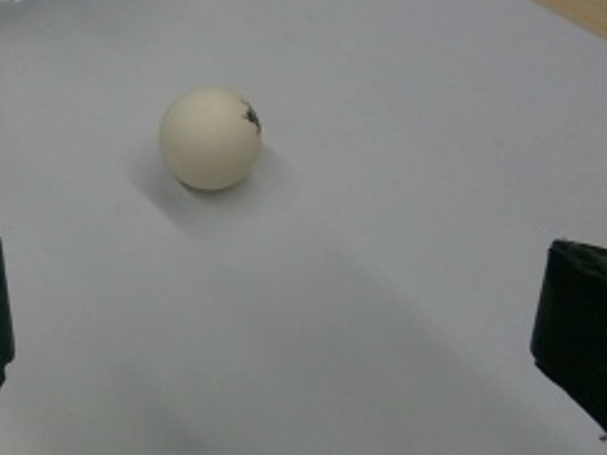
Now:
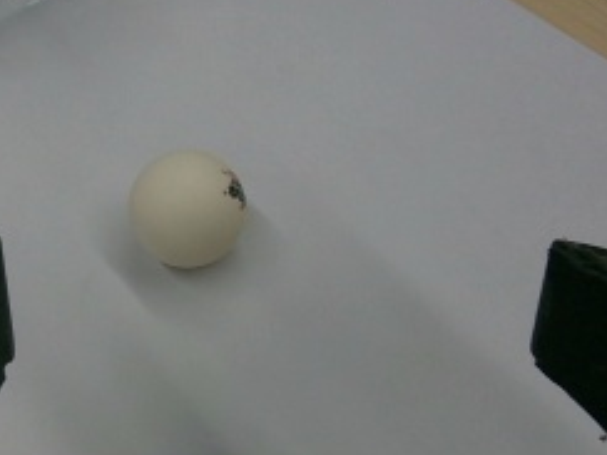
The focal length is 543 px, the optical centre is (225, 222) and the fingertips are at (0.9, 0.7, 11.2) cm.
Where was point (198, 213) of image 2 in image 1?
[220, 137]
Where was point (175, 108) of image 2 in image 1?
[193, 66]
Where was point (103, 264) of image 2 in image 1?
[132, 189]
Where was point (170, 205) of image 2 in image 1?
[196, 128]
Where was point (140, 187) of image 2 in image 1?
[171, 114]
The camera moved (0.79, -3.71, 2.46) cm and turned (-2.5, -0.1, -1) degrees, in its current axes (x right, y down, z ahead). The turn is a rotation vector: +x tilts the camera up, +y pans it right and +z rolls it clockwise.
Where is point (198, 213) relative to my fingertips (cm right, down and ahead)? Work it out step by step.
In image 1: (220, 137)
Lens distortion: small
Without the rotation = (220, 137) rotated by (2.5, 0.1, 1) degrees = (223, 112)
Parallax in y = 112 − 213 = -101 px
Pixels from centre = 112 − 222 = -110 px
Depth = (focal length × move down − pixels from centre × move ahead) ÷ parallax = (543 × (-3.71) − (-110) × 2.46) ÷ (-101) = (-2014.53 − (-270.6)) ÷ (-101) = -1743.93 ÷ (-101) = 17.3 cm
Right of the camera = (x − centre x) × depth ÷ focal length = (198 − 225) × 17.3 ÷ 543 = -0.9 cm
Down from the camera = (y − centre y) × depth ÷ focal length = (213 − 222) × 17.3 ÷ 543 = -0.3 cm
From the fingertips = (right, down, depth) − fingertips = (-0.9, -0.3, 17.3) − (0.9, 0.7, 11.2) = (-1.8, -1.0, 6.1) cm
Between the fingers? no
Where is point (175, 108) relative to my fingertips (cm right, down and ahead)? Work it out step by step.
In image 1: (193, 66)
Lens distortion: small
Without the rotation = (193, 66) rotated by (2.5, 0.1, 1) degrees = (196, 39)
Parallax in y = 39 − 108 = -69 px
Pixels from centre = 39 − 222 = -183 px
Depth = (focal length × move down − pixels from centre × move ahead) ÷ parallax = (543 × (-3.71) − (-183) × 2.46) ÷ (-69) = (-2014.53 − (-450.18)) ÷ (-69) = -1564.35 ÷ (-69) = 22.7 cm
Right of the camera = (x − centre x) × depth ÷ focal length = (175 − 225) × 22.7 ÷ 543 = -2.1 cm
Down from the camera = (y − centre y) × depth ÷ focal length = (108 − 222) × 22.7 ÷ 543 = -4.8 cm
From the fingertips = (right, down, depth) − fingertips = (-2.1, -4.8, 22.7) − (0.9, 0.7, 11.2) = (-3.0, -5.5, 11.5) cm
Between the fingers? no
